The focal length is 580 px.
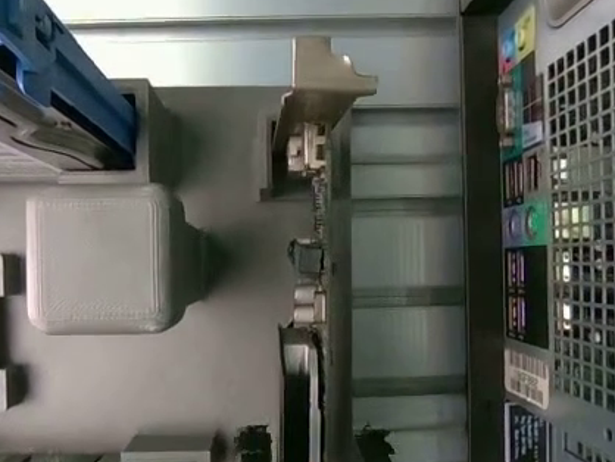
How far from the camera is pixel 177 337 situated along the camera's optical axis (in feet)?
0.80

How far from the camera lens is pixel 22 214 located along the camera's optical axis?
241 mm

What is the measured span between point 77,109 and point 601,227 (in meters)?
0.15

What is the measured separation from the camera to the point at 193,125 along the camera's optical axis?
9.82 inches

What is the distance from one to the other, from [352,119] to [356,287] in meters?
0.07

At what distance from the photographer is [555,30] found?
20.2 centimetres

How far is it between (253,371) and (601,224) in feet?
0.47

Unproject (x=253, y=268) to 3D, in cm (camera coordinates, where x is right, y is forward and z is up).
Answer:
(-2.3, 24.7, -1.6)

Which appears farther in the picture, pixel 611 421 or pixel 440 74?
pixel 440 74

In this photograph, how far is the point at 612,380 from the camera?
0.558 feet

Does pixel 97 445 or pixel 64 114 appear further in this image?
pixel 97 445

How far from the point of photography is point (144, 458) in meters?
0.22

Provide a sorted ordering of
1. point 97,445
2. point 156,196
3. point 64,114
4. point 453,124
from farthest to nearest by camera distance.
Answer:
point 453,124, point 97,445, point 64,114, point 156,196

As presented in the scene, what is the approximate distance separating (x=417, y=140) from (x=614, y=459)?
5.82 inches

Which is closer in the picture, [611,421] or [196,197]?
[611,421]

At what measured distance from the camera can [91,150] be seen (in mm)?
187

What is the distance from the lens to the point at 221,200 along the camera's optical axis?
24.8 centimetres

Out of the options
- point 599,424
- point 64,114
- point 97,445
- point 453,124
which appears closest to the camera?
point 64,114

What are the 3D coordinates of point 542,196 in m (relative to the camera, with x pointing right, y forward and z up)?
(0.083, 0.209, 0.012)

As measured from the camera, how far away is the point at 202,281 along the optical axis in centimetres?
23.0

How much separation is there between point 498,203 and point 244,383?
5.11 inches

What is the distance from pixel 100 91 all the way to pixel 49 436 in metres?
0.15

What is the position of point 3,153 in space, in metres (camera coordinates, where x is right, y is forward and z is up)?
(-0.092, 0.173, 0.023)
